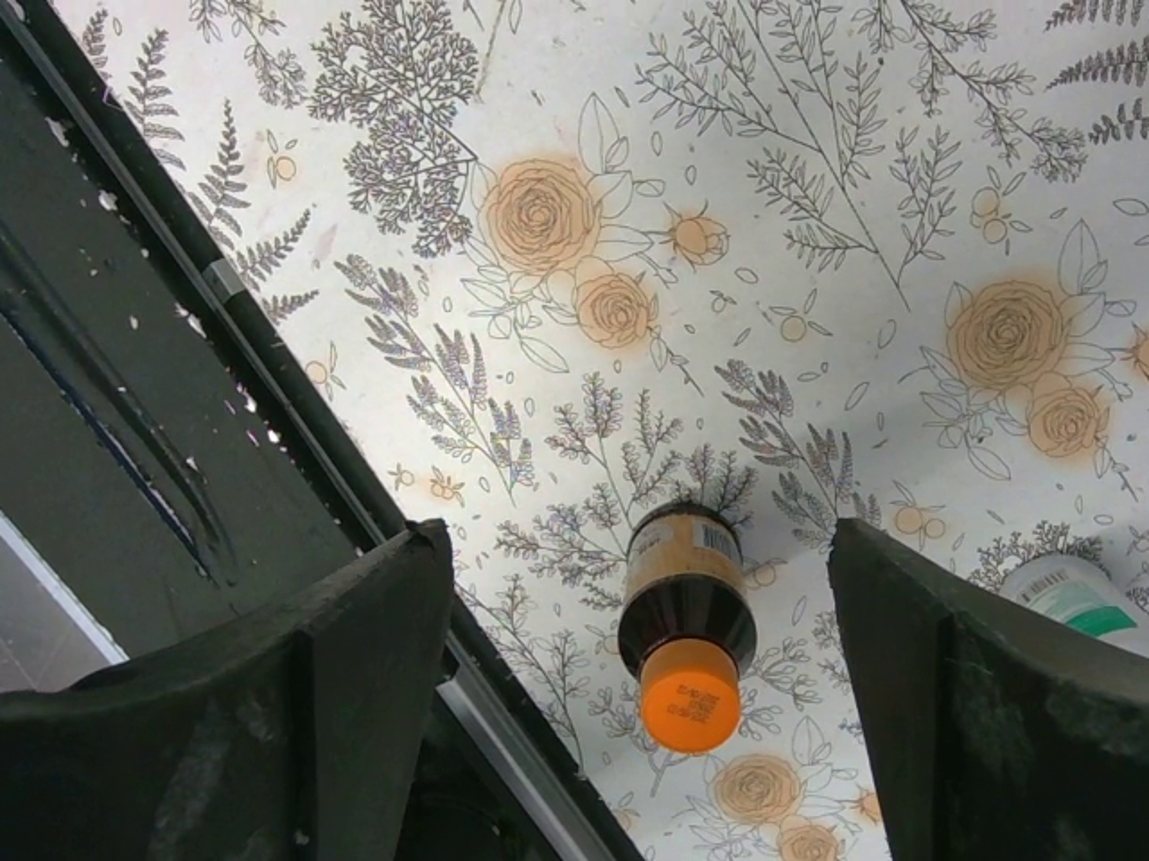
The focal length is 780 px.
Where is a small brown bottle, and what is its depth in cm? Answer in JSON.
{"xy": [686, 635], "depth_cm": 22.8}
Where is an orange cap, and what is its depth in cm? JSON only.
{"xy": [692, 700], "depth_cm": 21.6}
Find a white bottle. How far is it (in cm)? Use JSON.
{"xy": [1058, 583], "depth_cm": 28.6}
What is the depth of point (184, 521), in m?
0.31
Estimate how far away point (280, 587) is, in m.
0.32
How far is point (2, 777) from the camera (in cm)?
4.9
